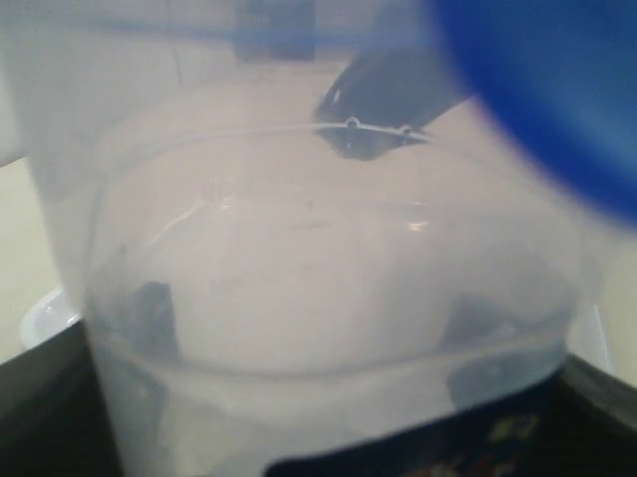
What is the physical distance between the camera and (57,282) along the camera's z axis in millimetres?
284

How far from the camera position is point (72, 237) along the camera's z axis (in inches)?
12.67

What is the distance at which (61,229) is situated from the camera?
0.333 metres

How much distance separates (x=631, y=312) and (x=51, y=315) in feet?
0.935

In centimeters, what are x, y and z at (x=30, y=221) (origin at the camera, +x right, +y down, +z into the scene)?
(-20.5, 0.4, 35.4)

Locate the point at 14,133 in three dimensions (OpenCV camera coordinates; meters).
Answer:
(-0.289, -0.079, 0.473)

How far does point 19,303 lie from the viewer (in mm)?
268

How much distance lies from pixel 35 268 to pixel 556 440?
0.989ft

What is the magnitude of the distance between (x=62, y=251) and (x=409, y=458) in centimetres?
31.2

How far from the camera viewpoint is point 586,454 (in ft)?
0.239

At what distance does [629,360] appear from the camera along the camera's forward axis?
212 mm

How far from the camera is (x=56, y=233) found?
333mm

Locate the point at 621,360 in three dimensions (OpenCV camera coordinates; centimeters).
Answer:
(13.1, 6.2, 21.2)

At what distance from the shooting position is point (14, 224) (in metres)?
0.351

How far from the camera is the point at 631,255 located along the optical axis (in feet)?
0.921
